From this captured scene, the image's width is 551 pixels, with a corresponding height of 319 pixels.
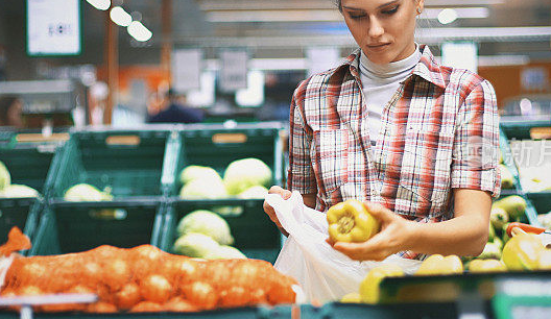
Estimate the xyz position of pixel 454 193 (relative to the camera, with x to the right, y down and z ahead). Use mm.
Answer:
(550, 104, 1880)

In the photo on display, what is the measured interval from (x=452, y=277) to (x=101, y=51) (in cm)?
2226

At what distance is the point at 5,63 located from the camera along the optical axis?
58.6ft

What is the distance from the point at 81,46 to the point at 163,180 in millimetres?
2889

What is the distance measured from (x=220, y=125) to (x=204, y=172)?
0.37 m

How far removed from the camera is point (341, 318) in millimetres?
1152

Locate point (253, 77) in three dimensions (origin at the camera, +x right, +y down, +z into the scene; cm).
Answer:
(-62, -226, 1685)

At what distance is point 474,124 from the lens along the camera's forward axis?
184cm

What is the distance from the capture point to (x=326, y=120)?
203 centimetres

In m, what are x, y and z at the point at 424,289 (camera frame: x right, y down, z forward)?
(0.28, 0.24, 1.14)

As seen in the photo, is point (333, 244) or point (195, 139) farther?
point (195, 139)

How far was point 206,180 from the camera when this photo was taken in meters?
3.99

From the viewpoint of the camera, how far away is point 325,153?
199 centimetres

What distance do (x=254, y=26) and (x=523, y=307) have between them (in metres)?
15.4

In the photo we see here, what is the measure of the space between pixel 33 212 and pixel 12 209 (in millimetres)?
196

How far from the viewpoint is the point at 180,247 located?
3.54m

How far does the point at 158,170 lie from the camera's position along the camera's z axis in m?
4.32

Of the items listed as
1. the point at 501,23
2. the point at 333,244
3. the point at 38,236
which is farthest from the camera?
the point at 501,23

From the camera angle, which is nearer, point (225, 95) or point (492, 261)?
point (492, 261)

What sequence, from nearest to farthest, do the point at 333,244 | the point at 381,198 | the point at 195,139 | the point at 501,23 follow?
the point at 333,244 → the point at 381,198 → the point at 195,139 → the point at 501,23

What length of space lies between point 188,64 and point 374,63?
1047 centimetres

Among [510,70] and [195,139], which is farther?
[510,70]

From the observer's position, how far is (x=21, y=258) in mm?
1670
